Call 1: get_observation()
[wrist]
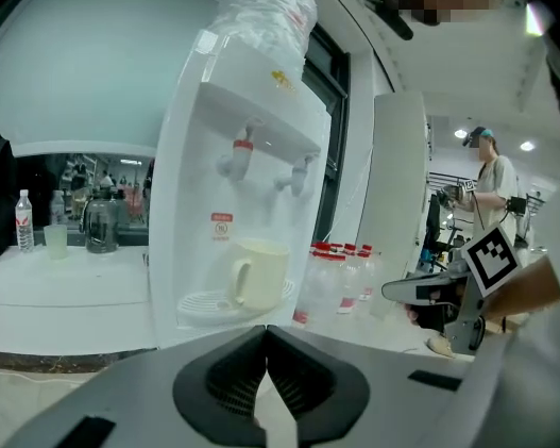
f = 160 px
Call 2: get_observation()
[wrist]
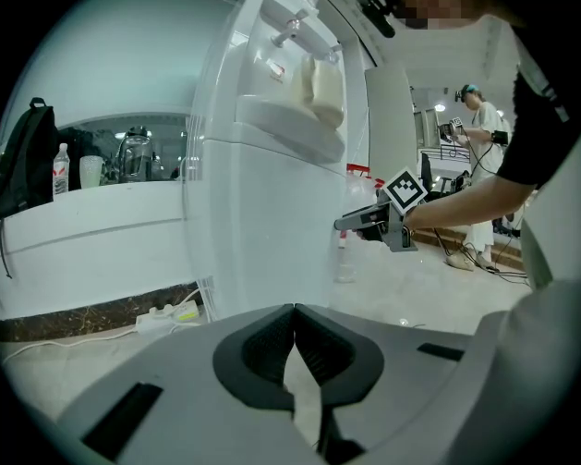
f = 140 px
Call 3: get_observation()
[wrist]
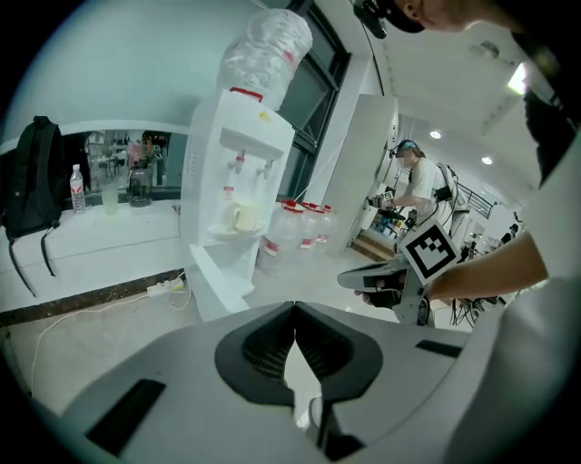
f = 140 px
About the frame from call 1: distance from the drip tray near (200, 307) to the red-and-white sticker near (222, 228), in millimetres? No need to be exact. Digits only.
120
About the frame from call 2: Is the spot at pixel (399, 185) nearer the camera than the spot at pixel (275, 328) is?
no
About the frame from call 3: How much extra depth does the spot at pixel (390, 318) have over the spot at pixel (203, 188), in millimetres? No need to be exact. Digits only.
520
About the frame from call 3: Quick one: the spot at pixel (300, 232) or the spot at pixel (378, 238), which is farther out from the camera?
spot at pixel (378, 238)
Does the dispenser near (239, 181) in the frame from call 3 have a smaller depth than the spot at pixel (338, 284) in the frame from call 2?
yes
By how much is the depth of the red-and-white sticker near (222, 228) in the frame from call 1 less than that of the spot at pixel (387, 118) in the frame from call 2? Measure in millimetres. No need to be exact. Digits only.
662
